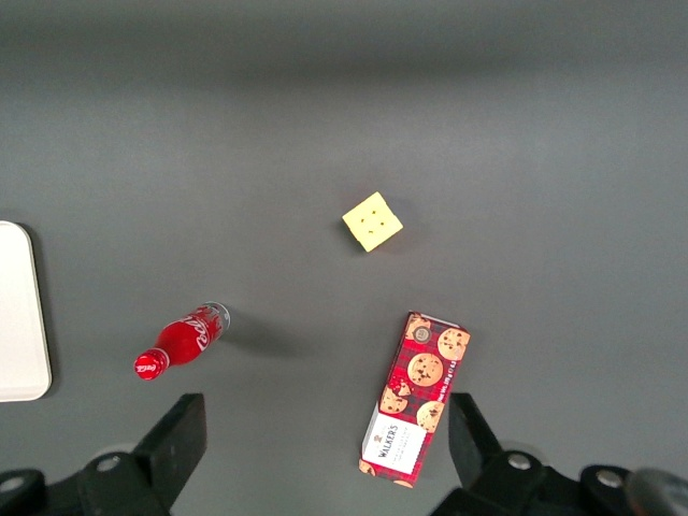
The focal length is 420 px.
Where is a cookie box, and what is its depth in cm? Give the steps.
Location: (410, 407)
Edges: (384, 477), (441, 321)
Apparent span = √((441 − 384)² + (477 − 321)²) = 166 px
Real span ≈ 23.8 cm
Depth = focal length × real span ÷ apparent span = 420 × 23.8 ÷ 166 = 60.2 cm
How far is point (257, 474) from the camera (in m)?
0.632
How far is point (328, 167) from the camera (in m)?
0.576
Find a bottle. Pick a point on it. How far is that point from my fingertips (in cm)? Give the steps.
Where the fingertips would meet: pixel (323, 400), depth ≈ 15.5 cm
Bottle: pixel (185, 338), depth ≈ 47.9 cm
Forward = object depth − fingertip depth = 47.9 − 15.5 = 32.4 cm
Right of the fingertips ≈ -18.0 cm
Down from the fingertips ≈ 3.9 cm
Straight-line distance = √(forward² + right² + down²) = √(32.4² + (-18.0)² + 3.9²) = 37.3 cm
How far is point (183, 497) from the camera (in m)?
0.639
